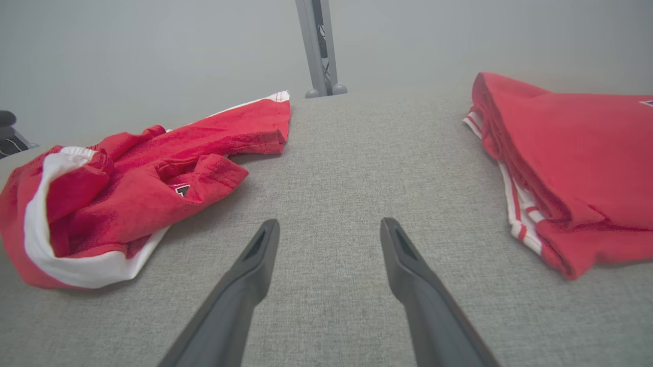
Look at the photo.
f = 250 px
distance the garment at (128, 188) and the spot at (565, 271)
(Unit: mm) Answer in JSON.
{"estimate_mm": 276}
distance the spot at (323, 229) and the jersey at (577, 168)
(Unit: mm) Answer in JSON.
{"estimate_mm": 169}
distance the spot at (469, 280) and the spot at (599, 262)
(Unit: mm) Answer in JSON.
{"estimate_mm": 77}
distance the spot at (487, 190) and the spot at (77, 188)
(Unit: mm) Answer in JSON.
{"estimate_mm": 296}
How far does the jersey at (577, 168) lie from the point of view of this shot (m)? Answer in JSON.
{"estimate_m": 0.155}
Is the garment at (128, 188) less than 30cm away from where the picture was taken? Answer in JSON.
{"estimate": true}
